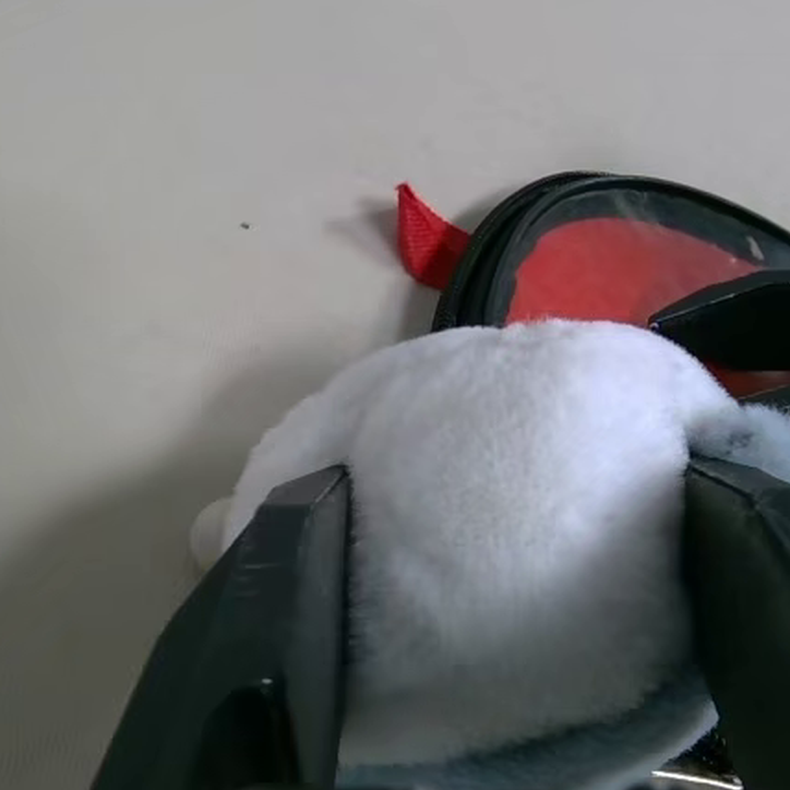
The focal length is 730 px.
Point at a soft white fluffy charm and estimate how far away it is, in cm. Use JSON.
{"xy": [521, 670], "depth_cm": 8.0}
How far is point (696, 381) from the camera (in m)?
0.098
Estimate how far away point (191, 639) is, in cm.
6.5
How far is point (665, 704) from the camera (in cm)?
8.6
